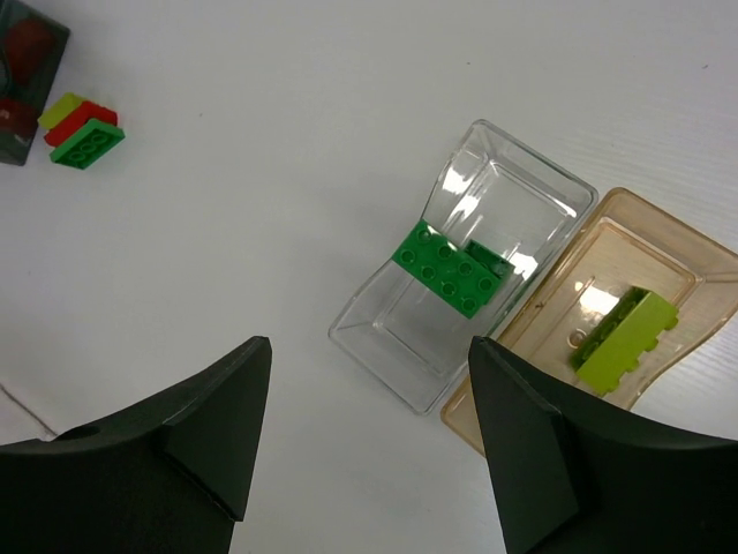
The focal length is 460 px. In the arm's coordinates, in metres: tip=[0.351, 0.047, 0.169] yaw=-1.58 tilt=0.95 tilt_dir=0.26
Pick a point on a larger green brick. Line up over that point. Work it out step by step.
Larger green brick: at (626, 334)
Where the gripper would land: (462, 323)
Offset right in the image ≈ 0.099 m
Offset up in the image ≈ -0.004 m
Image right, in the arm's axes = (cos(yaw), sin(yaw)) = (cos(-1.58), sin(-1.58)) = (-0.009, -1.000)
Image up, in the arm's axes = (-sin(yaw), cos(yaw)) = (1.000, -0.009)
Move = offset right · image right + offset up · image up = 0.099 · (-0.009, -1.000) + (-0.004) · (1.000, -0.009) = (-0.005, -0.099) m
Goal = tip + move = (0.351, 0.047) + (-0.005, -0.099) = (0.346, -0.052) m
Distance to move = √((-0.005)² + (-0.099)²) = 0.099 m
Lined up before moving (within 0.02 m)? 0.099 ≥ 0.02, so no
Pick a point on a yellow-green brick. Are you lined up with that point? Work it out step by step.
Yellow-green brick: at (54, 114)
Where the gripper would land: (462, 323)
Offset right in the image ≈ -0.371 m
Offset up in the image ≈ 0.193 m
Image right, in the arm's axes = (cos(yaw), sin(yaw)) = (cos(-1.58), sin(-1.58)) = (-0.009, -1.000)
Image up, in the arm's axes = (-sin(yaw), cos(yaw)) = (1.000, -0.009)
Move = offset right · image right + offset up · image up = -0.371 · (-0.009, -1.000) + 0.193 · (1.000, -0.009) = (0.196, 0.369) m
Goal = tip + move = (0.351, 0.047) + (0.196, 0.369) = (0.547, 0.416) m
Distance to move = √(0.196² + 0.369²) = 0.418 m
Lined up (within 0.02 m)? 0.418 ≥ 0.02, so no
